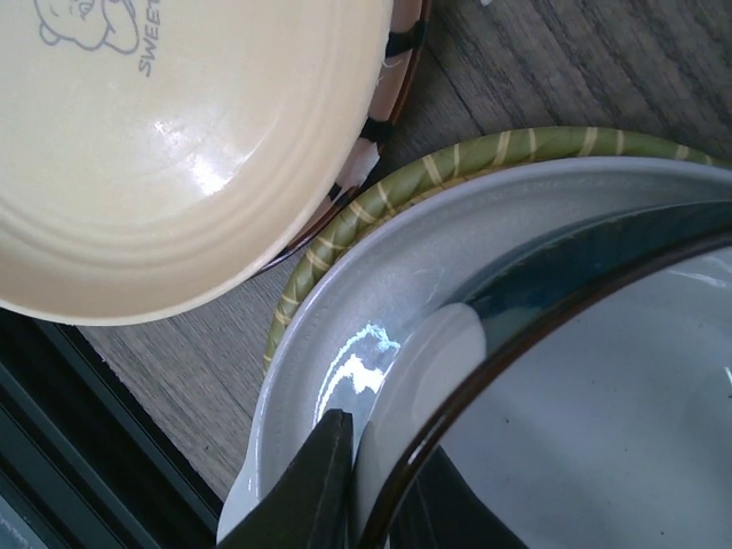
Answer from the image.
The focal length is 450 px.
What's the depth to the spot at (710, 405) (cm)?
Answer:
11.2 cm
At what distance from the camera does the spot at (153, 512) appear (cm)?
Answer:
20.8 cm
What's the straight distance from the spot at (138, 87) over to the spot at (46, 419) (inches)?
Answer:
6.2 in
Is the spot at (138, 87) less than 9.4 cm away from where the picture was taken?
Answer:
no
